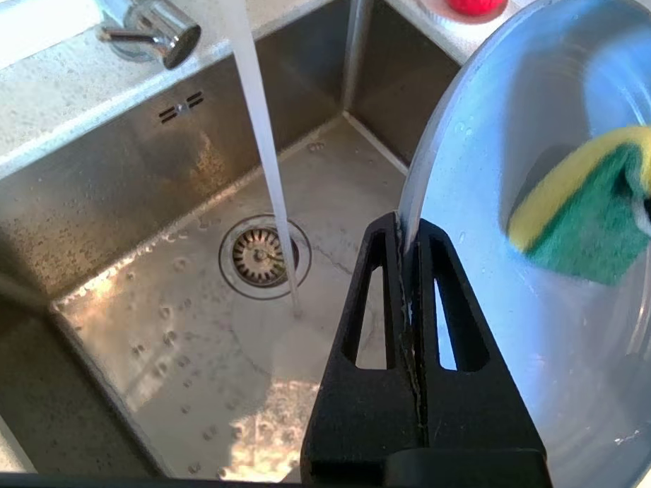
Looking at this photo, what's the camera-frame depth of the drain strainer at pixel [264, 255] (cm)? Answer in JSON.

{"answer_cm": 61.1}

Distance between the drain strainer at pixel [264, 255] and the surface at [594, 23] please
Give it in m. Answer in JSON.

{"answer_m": 0.497}

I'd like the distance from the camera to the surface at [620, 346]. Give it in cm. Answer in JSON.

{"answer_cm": 19.7}

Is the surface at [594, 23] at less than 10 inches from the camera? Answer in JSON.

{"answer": true}

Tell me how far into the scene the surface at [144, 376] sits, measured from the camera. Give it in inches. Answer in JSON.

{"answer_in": 21.1}

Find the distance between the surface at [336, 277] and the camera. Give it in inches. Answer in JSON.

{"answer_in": 23.8}

